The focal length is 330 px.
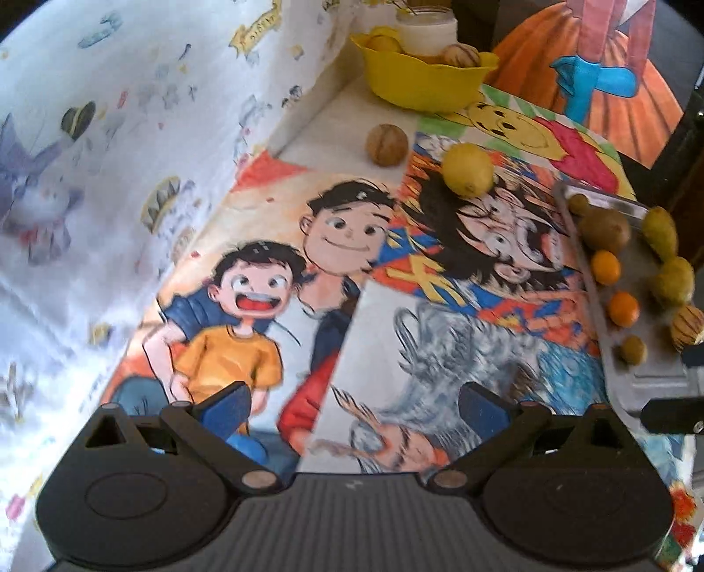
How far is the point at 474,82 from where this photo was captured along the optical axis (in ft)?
1.13

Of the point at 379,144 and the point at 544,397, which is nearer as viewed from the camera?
the point at 544,397

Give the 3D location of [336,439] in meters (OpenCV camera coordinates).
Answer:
(-0.011, 0.083, 0.191)

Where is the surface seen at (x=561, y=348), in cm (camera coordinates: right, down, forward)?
(17.0, 3.6, 22.9)

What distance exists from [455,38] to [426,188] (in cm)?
24.0

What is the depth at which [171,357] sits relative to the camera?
0.678ft

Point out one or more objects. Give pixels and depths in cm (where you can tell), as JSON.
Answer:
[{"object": "yellow bowl", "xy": [424, 81], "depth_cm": 33.6}, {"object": "striped fruit", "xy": [689, 328]}, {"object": "small brown fruit", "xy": [632, 350], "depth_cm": 20.9}, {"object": "brown round fruit", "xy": [387, 144], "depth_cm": 31.1}, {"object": "patterned white cloth", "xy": [132, 132], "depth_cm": 11.0}, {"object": "yellow lemon", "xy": [467, 170], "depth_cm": 28.1}]

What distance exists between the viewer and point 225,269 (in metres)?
0.25

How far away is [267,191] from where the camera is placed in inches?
11.95

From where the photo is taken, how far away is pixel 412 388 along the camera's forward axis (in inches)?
8.20

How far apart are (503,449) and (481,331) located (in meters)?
0.18

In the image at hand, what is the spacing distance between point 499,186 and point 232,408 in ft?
1.16

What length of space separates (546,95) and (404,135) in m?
0.62

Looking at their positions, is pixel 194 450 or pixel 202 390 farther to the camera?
pixel 202 390

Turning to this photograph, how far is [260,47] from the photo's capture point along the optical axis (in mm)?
167

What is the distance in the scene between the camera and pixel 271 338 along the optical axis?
0.738 feet

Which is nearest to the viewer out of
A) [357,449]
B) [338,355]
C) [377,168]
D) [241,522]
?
[241,522]

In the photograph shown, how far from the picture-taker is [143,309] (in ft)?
0.55
